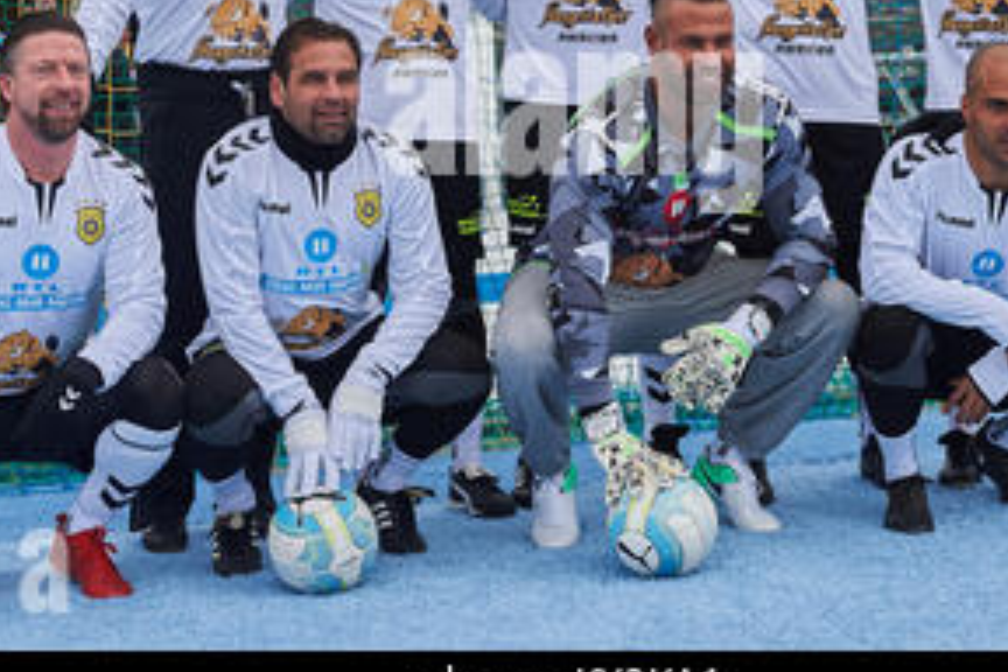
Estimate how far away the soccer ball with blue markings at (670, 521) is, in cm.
370.3
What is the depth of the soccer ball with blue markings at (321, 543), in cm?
363.5
